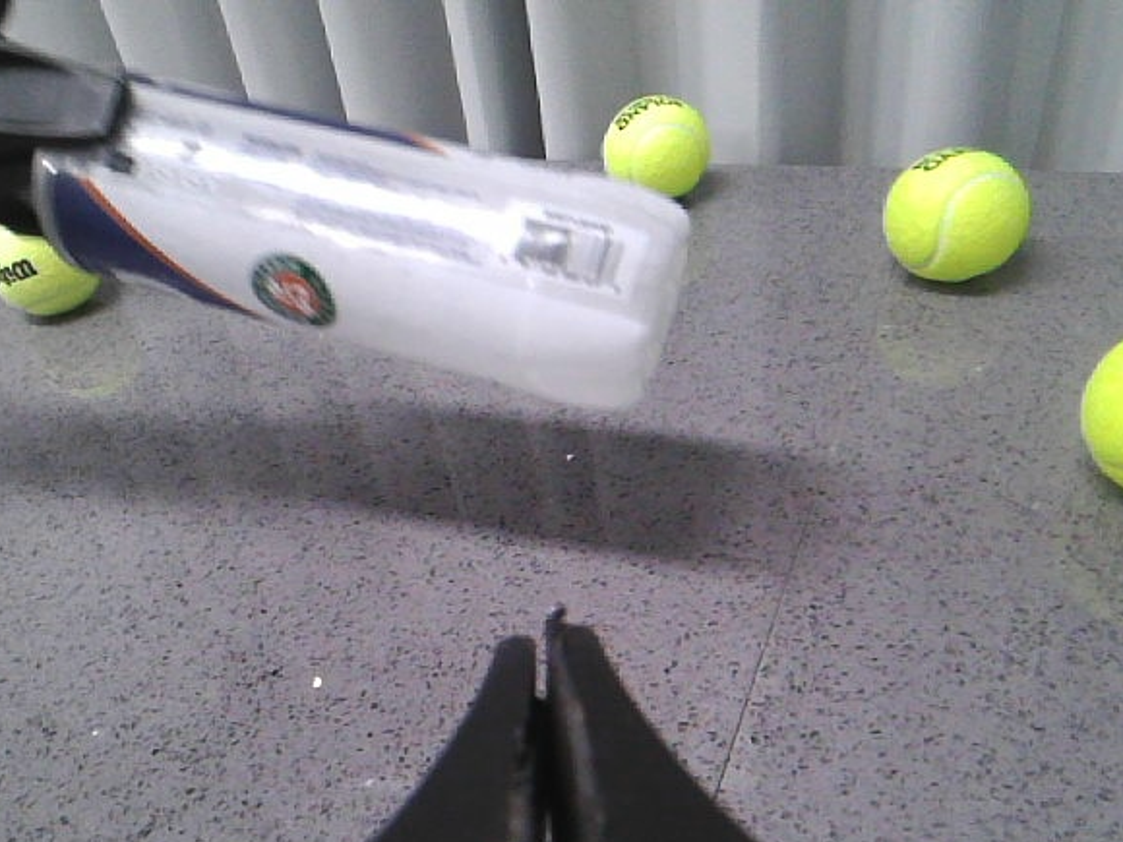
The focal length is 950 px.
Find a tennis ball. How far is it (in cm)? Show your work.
Pixel: (959, 204)
Edges: (935, 151), (977, 276)
Apparent size = √((977 - 935)² + (276 - 151)²) = 132 px
Actual size ≈ 6.5 cm
Depth = focal length × actual size / apparent size = 950 × 6.5 / 132 = 46.8 cm
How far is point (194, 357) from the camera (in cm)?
55.0
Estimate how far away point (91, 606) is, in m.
0.39
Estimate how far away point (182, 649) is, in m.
0.36
